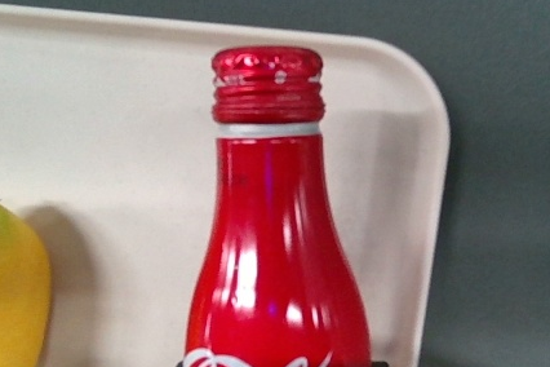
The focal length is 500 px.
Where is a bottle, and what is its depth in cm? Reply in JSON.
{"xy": [278, 350], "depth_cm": 10.9}
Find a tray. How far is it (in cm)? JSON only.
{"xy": [74, 114], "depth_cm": 20.1}
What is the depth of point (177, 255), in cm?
19.8
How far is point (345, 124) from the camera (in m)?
0.19
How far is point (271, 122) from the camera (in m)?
0.11
